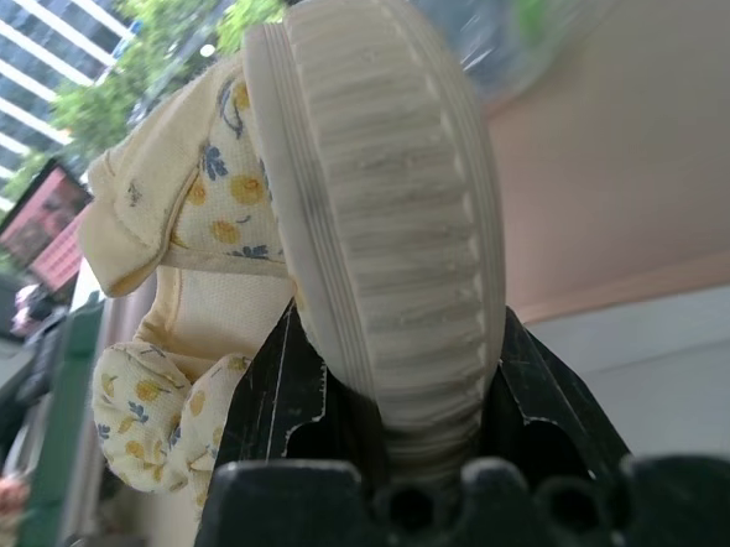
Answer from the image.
measured depth of the spot at (115,256) (millimeters) = 99
the cream shoe at pixel (361,233) observed depth (millimeters) = 58
the spot at (193,415) to the cream shoe at pixel (361,233) dist (millimeters) = 76
Distance (the spot at (157,370), the spot at (311,391)) (millimeters) = 76
